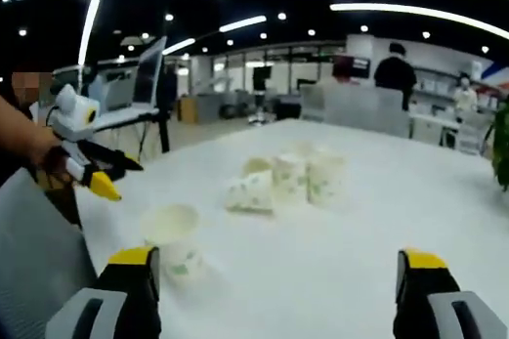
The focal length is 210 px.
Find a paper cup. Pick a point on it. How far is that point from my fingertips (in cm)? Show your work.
Where the fingertips would meet: at (291, 244), depth ≈ 12.8 cm
Paper cup: at (248, 193), depth ≈ 33.1 cm
Ahead = object depth - fingertip depth = 33.1 - 12.8 = 20.3 cm
Right of the fingertips ≈ -5.3 cm
Down from the fingertips ≈ -0.1 cm
Straight-line distance = √(ahead² + right² + down²) = √(20.3² + (-5.3)² + (-0.1)²) = 21.0 cm
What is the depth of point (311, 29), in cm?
473.5
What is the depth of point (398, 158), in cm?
63.7
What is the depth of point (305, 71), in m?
5.489
